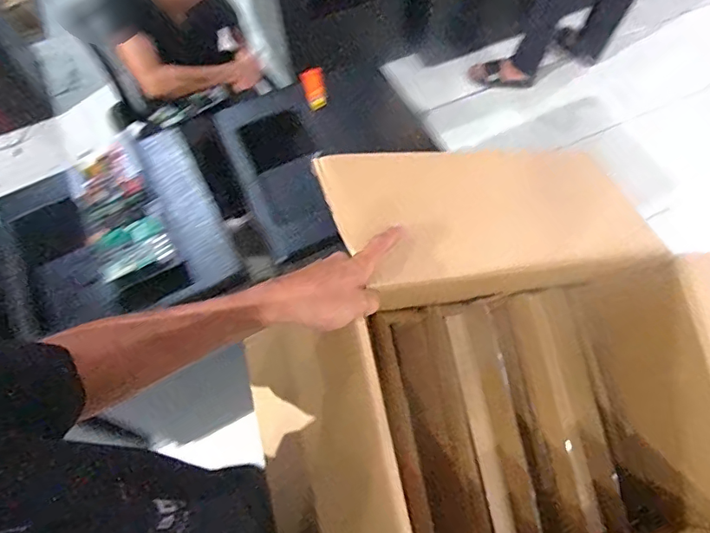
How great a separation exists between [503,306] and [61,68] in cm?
204.0

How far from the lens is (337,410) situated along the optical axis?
0.478 m

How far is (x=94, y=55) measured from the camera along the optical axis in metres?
2.050

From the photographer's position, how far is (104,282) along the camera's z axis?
84.7 cm

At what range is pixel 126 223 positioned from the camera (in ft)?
3.033

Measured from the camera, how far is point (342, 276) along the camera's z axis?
445 millimetres

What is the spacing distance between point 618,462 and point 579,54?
1.777m

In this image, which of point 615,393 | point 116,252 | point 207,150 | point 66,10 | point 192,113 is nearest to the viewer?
point 615,393

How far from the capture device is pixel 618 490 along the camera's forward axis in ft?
2.331

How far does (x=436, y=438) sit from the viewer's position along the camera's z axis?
659mm

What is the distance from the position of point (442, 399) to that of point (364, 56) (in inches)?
70.99

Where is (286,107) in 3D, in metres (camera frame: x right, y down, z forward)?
(-0.146, -0.338, 1.071)

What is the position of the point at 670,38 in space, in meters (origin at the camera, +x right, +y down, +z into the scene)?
(1.255, -0.905, 1.969)

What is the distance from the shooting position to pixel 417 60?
212.1 cm

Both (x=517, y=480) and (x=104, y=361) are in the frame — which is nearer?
(x=104, y=361)

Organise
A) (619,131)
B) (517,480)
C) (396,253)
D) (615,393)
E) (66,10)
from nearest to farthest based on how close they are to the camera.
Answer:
(396,253), (517,480), (615,393), (619,131), (66,10)

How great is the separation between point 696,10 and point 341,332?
7.848 ft

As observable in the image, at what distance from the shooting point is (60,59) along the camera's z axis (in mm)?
1972

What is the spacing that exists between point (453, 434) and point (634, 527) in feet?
0.994

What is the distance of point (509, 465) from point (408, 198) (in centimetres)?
38.7

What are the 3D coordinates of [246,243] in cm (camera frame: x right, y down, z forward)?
(-20.5, -4.4, 94.7)

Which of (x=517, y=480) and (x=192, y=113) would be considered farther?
(x=192, y=113)

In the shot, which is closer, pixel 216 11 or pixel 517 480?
pixel 517 480
